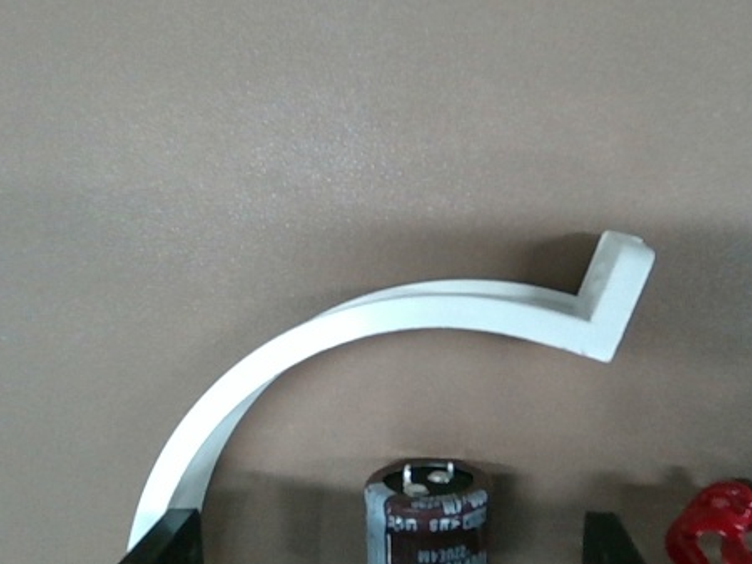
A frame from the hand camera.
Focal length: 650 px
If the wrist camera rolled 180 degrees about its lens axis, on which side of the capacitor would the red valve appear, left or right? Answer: left
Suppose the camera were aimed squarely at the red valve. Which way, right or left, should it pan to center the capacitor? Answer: left
